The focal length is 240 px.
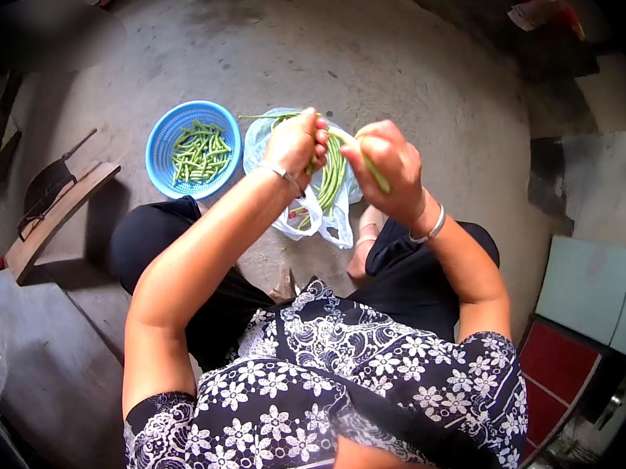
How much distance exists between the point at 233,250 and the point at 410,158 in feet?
0.628

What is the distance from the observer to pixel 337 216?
661 millimetres

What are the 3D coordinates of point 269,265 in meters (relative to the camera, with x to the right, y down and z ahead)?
(-0.127, 0.092, 0.706)

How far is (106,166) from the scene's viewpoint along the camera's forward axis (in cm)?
52.6

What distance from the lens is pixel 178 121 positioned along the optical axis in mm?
560

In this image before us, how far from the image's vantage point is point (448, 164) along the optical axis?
80.9 cm

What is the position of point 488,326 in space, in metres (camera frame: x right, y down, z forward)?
(0.235, 0.123, 0.243)

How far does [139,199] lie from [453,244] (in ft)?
2.604

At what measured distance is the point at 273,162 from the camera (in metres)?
0.226

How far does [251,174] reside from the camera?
225mm

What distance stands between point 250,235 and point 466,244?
26.0 cm

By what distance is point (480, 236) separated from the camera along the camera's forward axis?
0.347m

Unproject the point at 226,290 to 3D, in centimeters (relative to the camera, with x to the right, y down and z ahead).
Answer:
(-33.9, 22.2, 88.8)

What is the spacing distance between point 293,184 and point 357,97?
64.0 centimetres

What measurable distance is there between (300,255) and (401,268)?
394 mm

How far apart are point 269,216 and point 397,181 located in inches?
5.05

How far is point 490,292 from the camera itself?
25.9 centimetres

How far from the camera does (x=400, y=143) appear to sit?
0.663 ft
